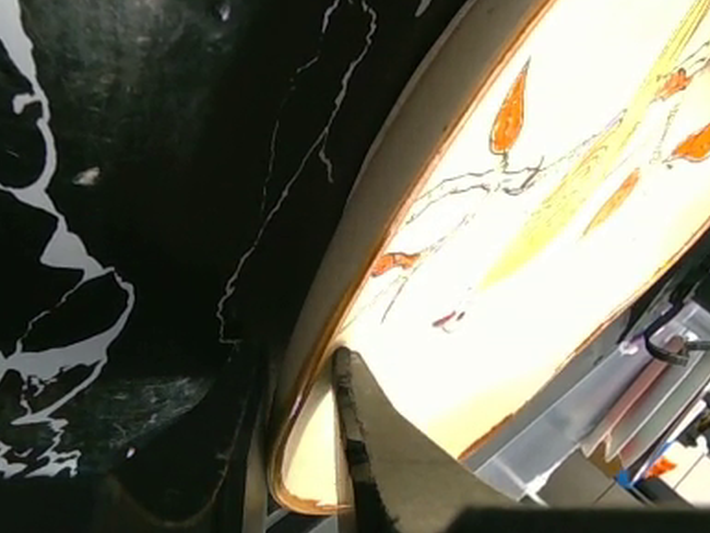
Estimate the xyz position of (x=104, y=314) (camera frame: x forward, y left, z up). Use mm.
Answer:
(106, 38, -7)

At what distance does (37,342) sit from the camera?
0.328ft

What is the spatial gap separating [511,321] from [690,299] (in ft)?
1.218

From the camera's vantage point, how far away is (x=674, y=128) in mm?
206

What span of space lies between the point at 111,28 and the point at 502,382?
0.198m

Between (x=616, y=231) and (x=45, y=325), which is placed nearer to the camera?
(x=45, y=325)

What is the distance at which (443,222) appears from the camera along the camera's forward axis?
0.484 feet

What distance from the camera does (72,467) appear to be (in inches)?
5.05

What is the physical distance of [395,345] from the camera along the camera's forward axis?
171 mm

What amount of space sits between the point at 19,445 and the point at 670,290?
0.475 metres

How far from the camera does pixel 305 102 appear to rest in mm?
108

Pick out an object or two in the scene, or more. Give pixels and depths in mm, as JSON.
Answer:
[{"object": "plate", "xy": [605, 94], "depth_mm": 161}]

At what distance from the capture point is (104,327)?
108mm

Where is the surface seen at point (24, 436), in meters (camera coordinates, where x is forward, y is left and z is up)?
(0.112, 0.053, -0.027)

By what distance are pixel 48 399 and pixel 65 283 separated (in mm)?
25

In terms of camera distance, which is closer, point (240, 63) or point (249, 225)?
point (240, 63)

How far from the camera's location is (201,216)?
0.108 m

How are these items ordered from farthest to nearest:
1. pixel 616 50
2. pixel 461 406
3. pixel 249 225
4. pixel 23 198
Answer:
pixel 461 406, pixel 616 50, pixel 249 225, pixel 23 198
